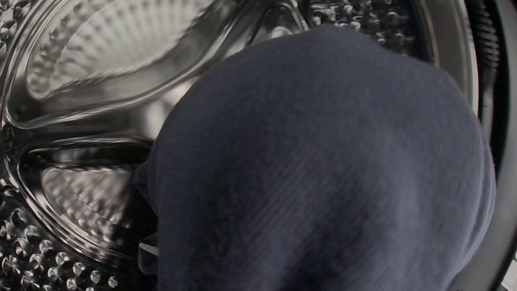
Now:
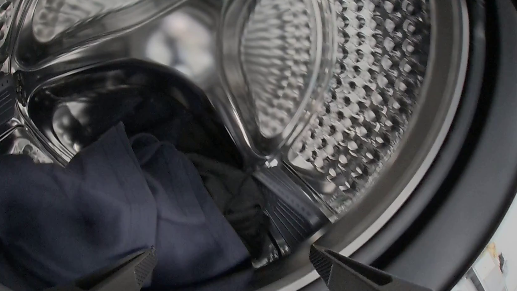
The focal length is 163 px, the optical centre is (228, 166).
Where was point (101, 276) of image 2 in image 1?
on the gripper
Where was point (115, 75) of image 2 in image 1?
[114, 151]
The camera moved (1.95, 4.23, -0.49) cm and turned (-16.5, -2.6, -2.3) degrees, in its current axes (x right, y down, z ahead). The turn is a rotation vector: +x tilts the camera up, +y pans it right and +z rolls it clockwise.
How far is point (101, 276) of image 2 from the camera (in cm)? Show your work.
Match in image 1: it moves with the camera, so can't triangulate
Estimated depth ≈ 5.2 cm
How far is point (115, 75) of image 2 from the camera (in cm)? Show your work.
Match in image 1: (114, 151)
Lens distortion: too large to triangulate
Estimated depth ≈ 15.5 cm
